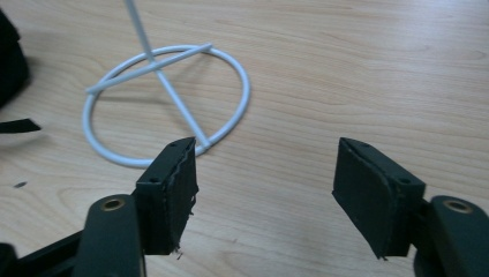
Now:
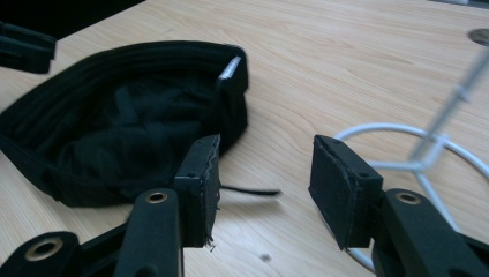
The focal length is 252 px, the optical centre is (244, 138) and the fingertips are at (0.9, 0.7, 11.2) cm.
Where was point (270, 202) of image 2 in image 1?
[38, 137]
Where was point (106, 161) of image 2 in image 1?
out of view
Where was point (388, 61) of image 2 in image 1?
out of view
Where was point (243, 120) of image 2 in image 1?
[23, 74]
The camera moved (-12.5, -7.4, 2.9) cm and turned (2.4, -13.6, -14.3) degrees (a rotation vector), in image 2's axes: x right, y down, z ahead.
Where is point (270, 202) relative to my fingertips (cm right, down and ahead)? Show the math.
In image 1: (38, 137)
Lens distortion: small
With the camera's turn undone = (38, 137) rotated by (-2.4, 13.6, 14.3) degrees = (127, 110)
Parallax in x = 127 - 270 = -143 px
Pixels from centre = 127 - 244 = -117 px
Depth = (focal length · move right - pixels from centre · move ahead) / parallax = (252 · (-12.5) - (-117) · 2.9) / (-143) = (-3150 - (-339.3)) / (-143) = -2810.7 / (-143) = 19.7 cm
Right of the camera = (x - centre x) · depth / focal length = (270 - 244) · 19.7 / 252 = 2.0 cm
Down from the camera = (y - centre y) · depth / focal length = (202 - 138) · 19.7 / 252 = 5.0 cm
From the fingertips = (right, down, depth) - fingertips = (2.0, 5.0, 19.7) - (0.9, 0.7, 11.2) = (1.1, 4.3, 8.5) cm
Between the fingers? no
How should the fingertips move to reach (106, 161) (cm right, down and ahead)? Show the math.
In image 1: out of view, so can't triangulate
Depth by eye ≈ 20.3 cm
Right of the camera = (x - centre x) · depth / focal length = (106 - 244) · 20.3 / 252 = -11.1 cm
Down from the camera = (y - centre y) · depth / focal length = (161 - 138) · 20.3 / 252 = 1.9 cm
From the fingertips = (right, down, depth) - fingertips = (-11.1, 1.9, 20.3) - (0.9, 0.7, 11.2) = (-12.0, 1.2, 9.1) cm
Between the fingers? no
